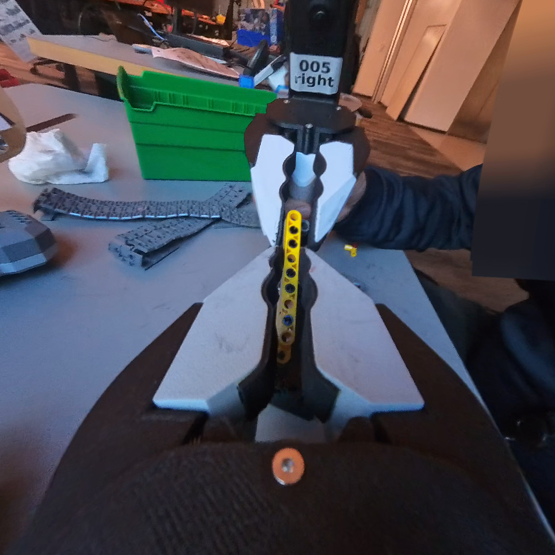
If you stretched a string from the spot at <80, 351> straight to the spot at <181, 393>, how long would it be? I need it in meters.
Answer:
0.175m
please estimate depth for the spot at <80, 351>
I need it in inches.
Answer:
7.8in
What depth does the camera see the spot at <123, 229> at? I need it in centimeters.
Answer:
30.8cm
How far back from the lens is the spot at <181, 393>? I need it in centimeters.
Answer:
6.7cm
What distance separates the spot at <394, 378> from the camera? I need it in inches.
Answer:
2.7in
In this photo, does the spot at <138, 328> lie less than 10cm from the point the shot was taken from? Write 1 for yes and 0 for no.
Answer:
0
